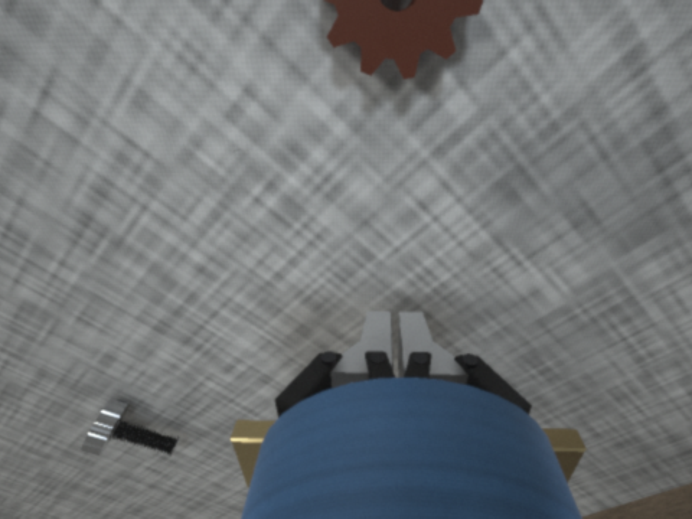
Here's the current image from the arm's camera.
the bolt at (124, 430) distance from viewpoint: 212mm
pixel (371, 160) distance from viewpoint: 133mm
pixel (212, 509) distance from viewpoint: 302mm
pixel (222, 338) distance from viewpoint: 189mm
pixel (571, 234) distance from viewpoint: 145mm
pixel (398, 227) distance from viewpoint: 148mm
